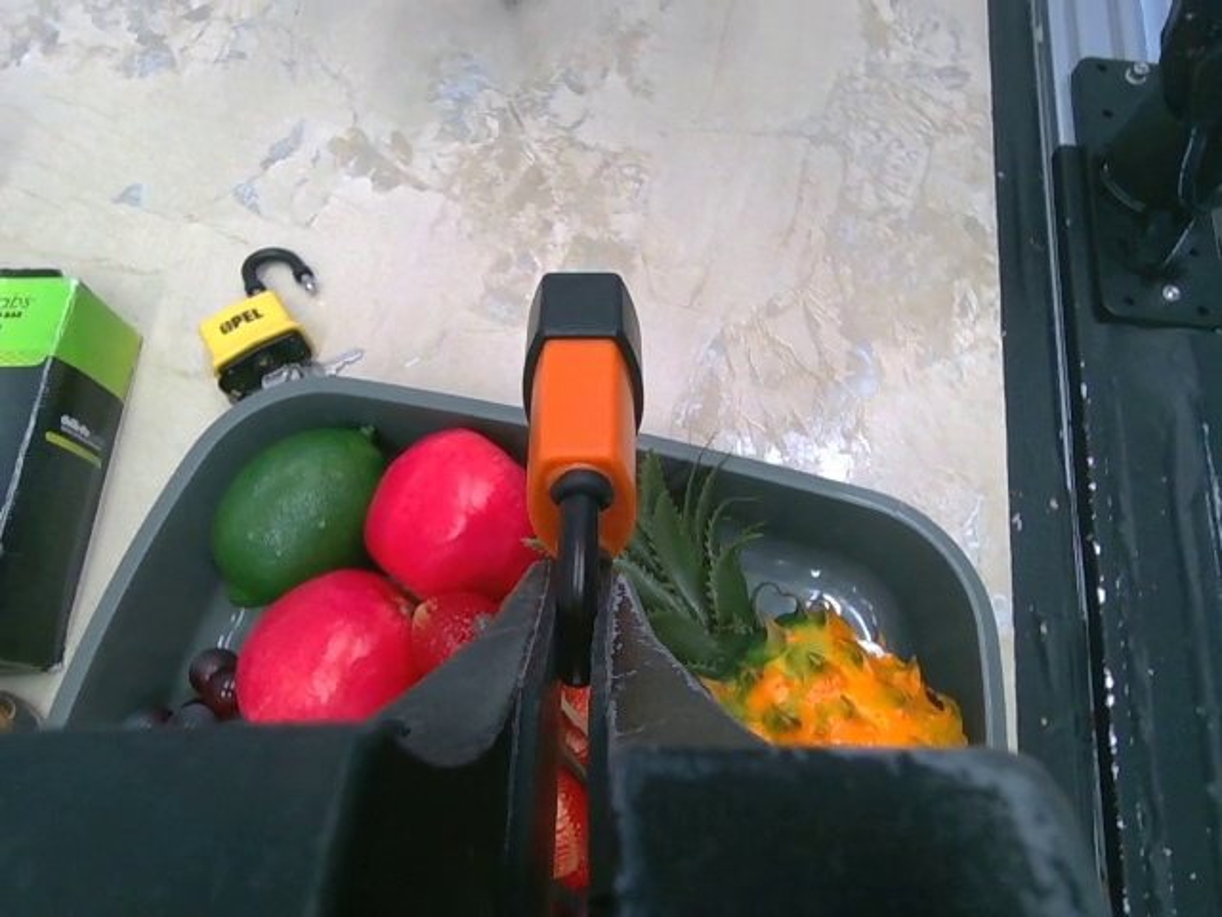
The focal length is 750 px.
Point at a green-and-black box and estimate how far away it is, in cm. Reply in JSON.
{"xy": [69, 352], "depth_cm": 35.3}
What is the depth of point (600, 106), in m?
0.48
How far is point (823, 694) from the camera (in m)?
0.25
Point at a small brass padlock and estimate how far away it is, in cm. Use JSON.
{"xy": [252, 339], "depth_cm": 37.7}
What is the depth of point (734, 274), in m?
0.43
